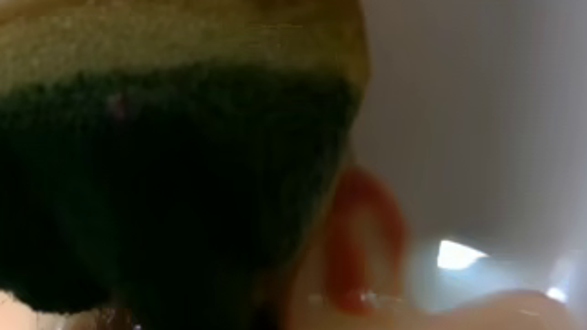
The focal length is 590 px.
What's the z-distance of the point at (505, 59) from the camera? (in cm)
8.1
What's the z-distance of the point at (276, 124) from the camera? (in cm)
8.0
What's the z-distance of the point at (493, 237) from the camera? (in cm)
9.6
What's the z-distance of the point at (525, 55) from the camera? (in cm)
8.0
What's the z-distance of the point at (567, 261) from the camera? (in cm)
9.6
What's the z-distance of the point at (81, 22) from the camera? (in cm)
7.6
